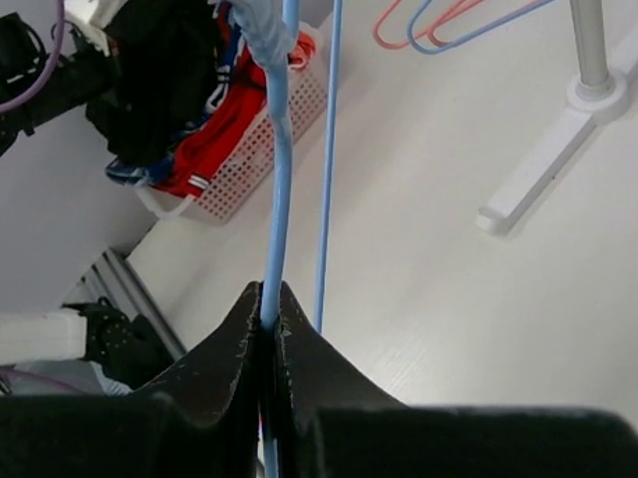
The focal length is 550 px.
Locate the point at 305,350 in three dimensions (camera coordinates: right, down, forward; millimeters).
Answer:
(-2, 20, 98)

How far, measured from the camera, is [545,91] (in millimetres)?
636

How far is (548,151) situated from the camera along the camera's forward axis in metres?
0.578

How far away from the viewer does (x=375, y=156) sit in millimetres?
730

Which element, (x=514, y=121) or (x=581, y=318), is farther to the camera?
(x=514, y=121)

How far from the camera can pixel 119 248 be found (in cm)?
98.0

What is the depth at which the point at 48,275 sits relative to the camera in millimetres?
930

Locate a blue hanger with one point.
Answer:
(283,155)

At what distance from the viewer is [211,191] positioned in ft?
2.482

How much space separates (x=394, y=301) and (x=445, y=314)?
60 mm

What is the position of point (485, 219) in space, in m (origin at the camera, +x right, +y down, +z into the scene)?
(0.171, -0.021, 0.576)

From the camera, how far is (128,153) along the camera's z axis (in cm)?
69.6

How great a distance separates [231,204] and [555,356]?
1.574 feet

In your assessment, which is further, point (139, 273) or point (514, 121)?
point (139, 273)

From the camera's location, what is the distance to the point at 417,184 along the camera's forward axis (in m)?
0.671

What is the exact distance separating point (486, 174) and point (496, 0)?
0.928 ft

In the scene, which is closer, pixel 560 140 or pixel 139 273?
pixel 560 140

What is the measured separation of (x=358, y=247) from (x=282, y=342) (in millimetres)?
577
